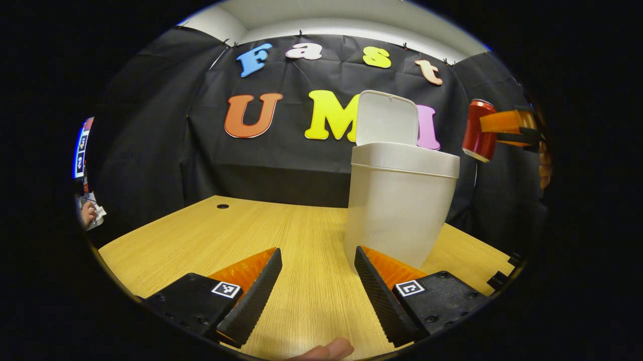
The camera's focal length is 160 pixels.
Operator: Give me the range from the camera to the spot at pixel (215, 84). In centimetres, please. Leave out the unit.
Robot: 60.0
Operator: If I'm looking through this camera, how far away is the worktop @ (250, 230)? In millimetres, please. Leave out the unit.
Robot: 415
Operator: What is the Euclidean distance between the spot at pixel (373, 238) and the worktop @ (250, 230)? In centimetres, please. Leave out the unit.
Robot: 34.0
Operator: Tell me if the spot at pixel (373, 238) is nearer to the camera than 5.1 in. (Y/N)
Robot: N
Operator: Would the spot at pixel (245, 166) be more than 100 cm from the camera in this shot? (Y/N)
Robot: N
